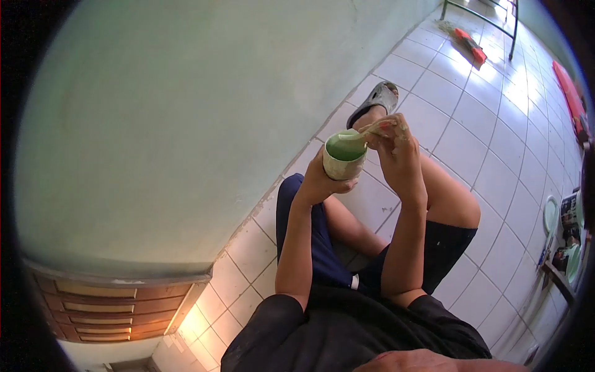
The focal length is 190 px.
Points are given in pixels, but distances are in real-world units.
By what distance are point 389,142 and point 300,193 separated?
219 millimetres

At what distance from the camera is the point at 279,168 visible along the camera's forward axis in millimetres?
757

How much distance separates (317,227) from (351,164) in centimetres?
23.5

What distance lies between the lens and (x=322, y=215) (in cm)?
53.4

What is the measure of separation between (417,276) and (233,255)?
2.382ft

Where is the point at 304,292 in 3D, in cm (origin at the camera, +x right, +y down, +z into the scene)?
(-0.1, 25.0, 40.0)

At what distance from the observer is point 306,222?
421 millimetres

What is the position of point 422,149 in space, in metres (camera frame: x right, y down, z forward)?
(0.444, -0.138, 0.615)

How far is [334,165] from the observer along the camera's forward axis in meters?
0.361

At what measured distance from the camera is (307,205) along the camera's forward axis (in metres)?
0.418

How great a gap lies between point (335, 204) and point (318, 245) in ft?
0.420

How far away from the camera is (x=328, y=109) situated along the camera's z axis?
71.8 centimetres

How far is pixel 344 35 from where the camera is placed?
505 millimetres

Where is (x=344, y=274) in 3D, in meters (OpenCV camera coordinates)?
(0.108, 0.243, 0.478)

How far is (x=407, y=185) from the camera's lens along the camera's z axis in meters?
0.260

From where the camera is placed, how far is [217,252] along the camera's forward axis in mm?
796
